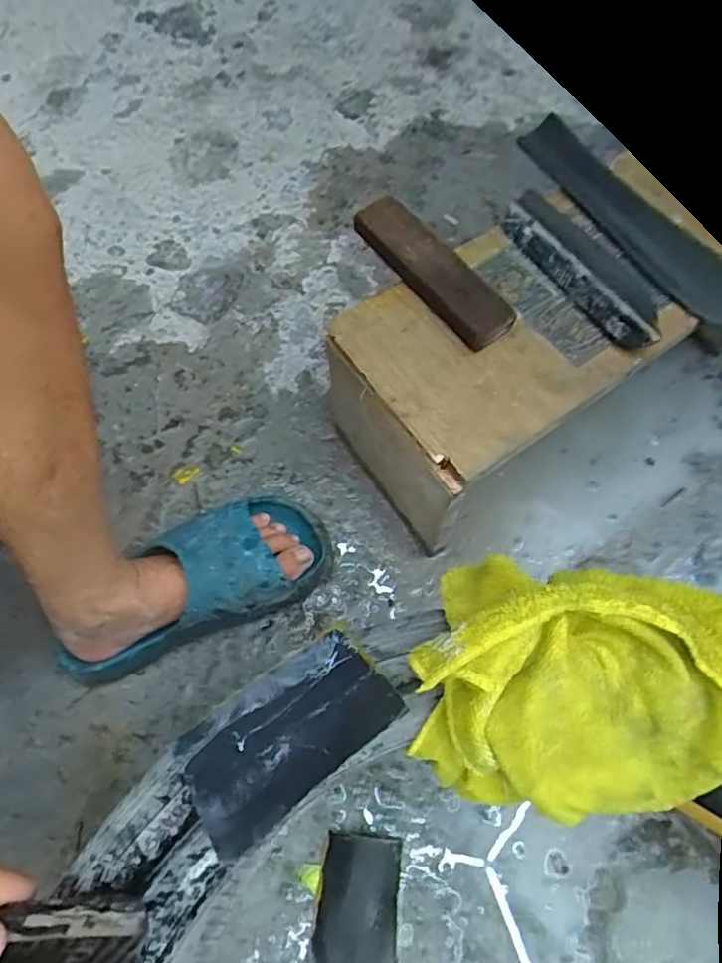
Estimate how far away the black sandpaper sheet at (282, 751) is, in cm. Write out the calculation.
Endpoints: (199, 821), (373, 666)
Physical size ≈ 12.3 cm
Apparent size = √((373 - 199)² + (821 - 666)²) = 233 px
Focal length ≈ 590 px
Depth = focal length · physical size / apparent size = 590 · 12.3 / 233 = 31.1 cm
